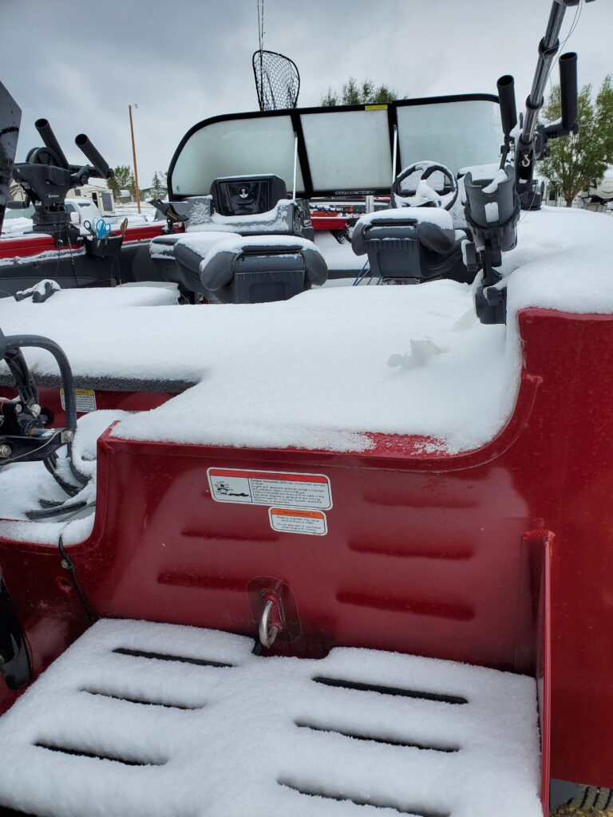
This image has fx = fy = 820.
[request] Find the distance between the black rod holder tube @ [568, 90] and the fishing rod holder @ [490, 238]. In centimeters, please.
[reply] Roughly 54 cm.
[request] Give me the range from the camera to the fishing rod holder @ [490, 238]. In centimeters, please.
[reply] That's 202 cm.
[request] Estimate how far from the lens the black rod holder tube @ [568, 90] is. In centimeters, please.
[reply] Depth: 221 cm.
